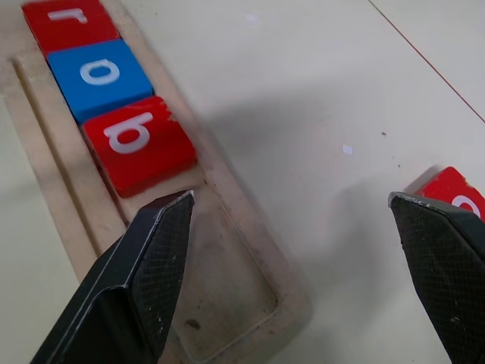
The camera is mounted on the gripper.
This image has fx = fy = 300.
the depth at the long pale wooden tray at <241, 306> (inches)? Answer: 3.9 in.
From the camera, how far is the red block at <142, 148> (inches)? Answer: 4.3 in.
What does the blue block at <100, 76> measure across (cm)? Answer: 3.2 cm.
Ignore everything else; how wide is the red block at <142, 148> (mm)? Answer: 32 mm.
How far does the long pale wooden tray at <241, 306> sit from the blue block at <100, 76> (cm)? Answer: 10.4 cm.
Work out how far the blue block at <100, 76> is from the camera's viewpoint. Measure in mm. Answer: 119 mm.
